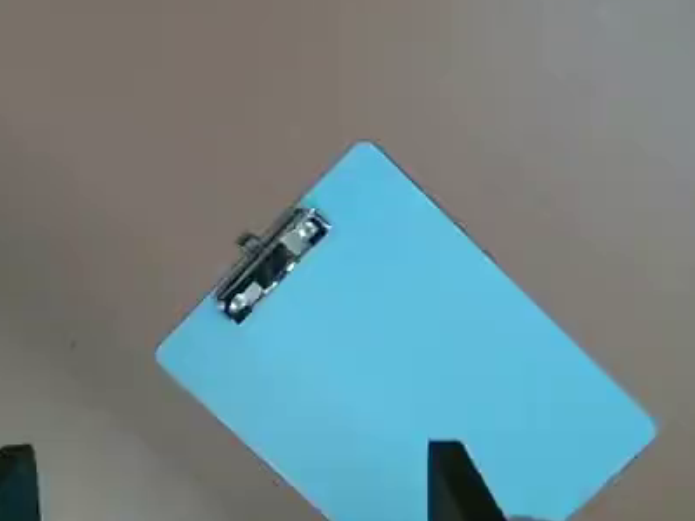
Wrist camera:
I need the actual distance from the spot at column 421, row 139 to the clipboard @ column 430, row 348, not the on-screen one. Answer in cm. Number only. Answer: 15.1
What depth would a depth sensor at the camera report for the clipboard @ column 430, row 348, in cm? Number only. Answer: 50.5
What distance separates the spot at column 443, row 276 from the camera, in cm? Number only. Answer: 49.8
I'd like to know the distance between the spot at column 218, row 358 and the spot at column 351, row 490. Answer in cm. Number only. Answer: 14.1
